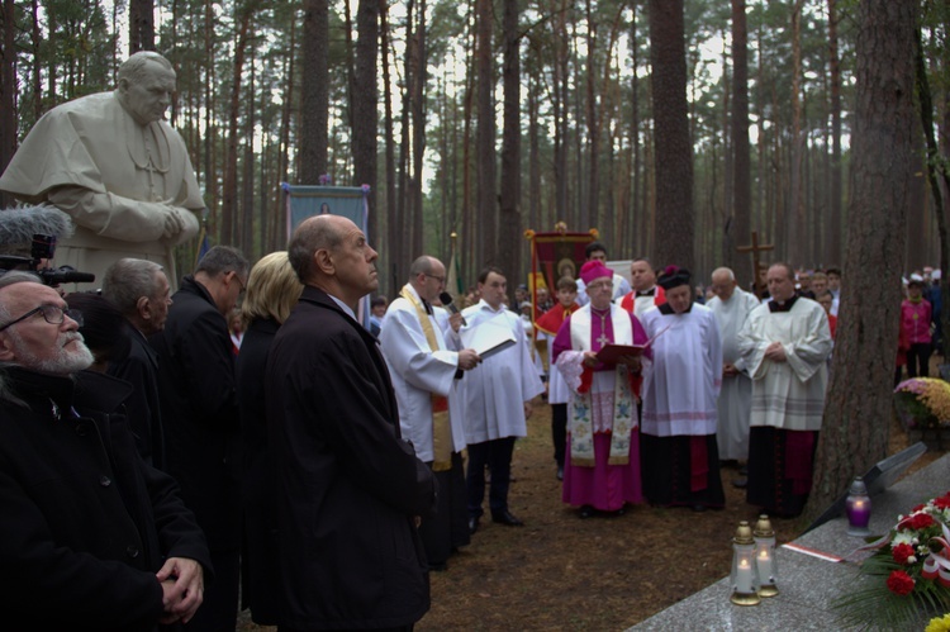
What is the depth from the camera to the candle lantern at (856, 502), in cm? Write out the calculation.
Edge pixels: (858, 476), (858, 536)
Actual size across the line of sight: about 34.8 cm
Apparent size = 536 - 476 = 60 px
Focal length: about 820 px
Distance from the camera = focal length * actual size / apparent size = 820 * 34.8 / 60 = 475.6 cm
